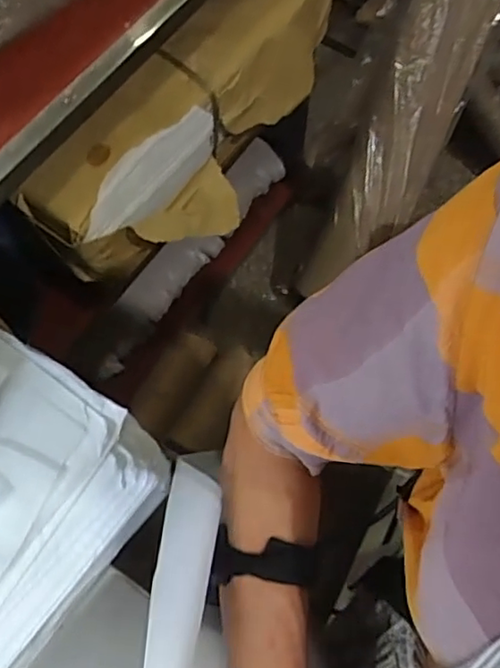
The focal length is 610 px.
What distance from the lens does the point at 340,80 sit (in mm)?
1443

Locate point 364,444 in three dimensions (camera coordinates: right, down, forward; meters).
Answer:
(0.066, 0.064, 0.358)

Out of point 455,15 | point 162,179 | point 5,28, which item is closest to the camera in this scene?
point 5,28

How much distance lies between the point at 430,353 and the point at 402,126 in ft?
3.15

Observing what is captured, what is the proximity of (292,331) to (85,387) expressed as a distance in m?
0.15

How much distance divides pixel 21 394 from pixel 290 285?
38.38 inches

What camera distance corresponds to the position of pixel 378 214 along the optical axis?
1181 mm

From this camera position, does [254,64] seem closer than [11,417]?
No

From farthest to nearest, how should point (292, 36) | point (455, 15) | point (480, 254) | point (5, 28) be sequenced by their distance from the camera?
point (455, 15) → point (292, 36) → point (5, 28) → point (480, 254)

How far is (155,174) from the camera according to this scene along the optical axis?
721 mm

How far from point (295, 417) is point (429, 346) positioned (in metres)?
0.11

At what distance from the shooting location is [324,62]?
1580 millimetres

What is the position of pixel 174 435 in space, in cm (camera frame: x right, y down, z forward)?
(-14.5, 19.4, 117.2)

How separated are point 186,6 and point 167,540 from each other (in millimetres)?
576

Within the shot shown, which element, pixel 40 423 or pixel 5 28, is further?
pixel 5 28

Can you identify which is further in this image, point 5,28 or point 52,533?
point 5,28

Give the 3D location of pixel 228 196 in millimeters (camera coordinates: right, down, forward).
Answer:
(-30, -192, 840)

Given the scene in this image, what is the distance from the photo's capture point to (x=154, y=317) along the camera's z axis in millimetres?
1183

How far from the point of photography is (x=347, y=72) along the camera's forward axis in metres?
1.44

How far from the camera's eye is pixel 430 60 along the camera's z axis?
42.40 inches

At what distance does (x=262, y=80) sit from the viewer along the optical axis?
0.79m

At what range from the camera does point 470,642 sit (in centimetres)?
27.5

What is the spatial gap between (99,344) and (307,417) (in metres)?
0.84
